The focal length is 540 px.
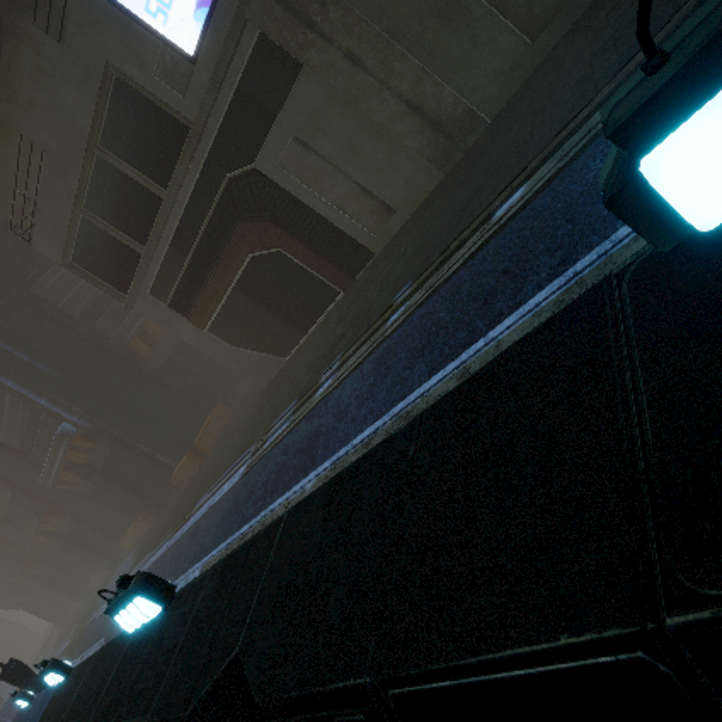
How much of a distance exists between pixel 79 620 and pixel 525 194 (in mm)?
46157

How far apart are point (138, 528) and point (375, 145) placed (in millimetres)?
28287

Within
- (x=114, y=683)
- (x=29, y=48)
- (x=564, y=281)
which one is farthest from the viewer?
(x=29, y=48)

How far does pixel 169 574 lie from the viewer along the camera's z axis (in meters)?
17.3

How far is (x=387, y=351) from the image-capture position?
10.7m

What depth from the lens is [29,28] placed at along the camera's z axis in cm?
1455

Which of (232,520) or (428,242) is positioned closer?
(428,242)

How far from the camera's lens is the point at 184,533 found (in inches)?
759

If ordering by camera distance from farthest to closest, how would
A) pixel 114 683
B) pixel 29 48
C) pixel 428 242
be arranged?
pixel 29 48
pixel 428 242
pixel 114 683

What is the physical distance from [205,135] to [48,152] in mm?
5565

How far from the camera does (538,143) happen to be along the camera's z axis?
32.5 ft

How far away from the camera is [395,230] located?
53.6 ft

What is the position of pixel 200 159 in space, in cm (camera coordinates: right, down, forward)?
(-474, -579, 1604)

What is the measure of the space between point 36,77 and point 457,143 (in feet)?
38.9

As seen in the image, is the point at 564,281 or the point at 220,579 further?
the point at 564,281

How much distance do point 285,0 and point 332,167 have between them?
3.85m

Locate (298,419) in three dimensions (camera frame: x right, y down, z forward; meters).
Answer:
(-1.64, 1.55, 13.82)

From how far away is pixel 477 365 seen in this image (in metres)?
7.08

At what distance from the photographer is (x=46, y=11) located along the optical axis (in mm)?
15121

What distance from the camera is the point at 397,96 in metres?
13.9

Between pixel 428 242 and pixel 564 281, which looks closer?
pixel 564 281

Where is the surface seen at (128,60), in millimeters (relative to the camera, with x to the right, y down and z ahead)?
(-6187, -7844, 14602)

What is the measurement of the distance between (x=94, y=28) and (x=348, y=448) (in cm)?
1299
